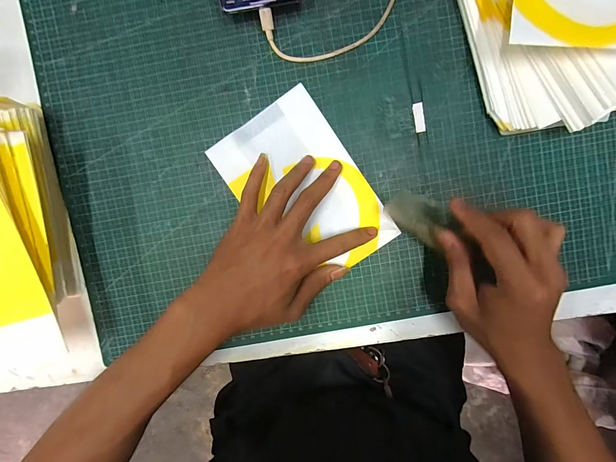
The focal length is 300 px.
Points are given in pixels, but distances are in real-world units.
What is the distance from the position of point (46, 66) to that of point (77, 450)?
1.139ft

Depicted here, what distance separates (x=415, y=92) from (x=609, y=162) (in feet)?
0.652

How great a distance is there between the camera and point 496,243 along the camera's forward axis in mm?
223

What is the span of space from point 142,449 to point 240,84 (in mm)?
1372

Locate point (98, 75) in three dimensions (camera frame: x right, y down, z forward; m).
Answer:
(-0.206, -0.153, 0.298)

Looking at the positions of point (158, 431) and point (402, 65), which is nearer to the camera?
point (402, 65)

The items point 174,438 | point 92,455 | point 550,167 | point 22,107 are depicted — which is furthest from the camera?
point 174,438

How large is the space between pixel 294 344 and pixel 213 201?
0.167 m

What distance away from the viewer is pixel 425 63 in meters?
0.290

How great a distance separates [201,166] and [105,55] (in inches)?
5.62

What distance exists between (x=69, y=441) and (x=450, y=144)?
42.0 centimetres

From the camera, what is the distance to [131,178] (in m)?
0.303

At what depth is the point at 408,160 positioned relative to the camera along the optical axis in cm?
29.5

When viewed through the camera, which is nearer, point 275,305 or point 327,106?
point 275,305

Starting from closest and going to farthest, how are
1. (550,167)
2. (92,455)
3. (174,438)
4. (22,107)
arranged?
(92,455), (22,107), (550,167), (174,438)

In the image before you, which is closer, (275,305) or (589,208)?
(275,305)

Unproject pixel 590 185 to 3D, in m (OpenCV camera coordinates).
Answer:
(0.274, -0.045, 0.294)

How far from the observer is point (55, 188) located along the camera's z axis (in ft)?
0.965

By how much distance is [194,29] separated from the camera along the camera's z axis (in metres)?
0.291

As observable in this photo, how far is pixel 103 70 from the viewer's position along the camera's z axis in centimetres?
29.7

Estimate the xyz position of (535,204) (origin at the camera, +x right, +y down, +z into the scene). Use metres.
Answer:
(0.222, -0.026, 0.295)

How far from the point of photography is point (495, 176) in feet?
0.971

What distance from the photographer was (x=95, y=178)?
30.2 cm
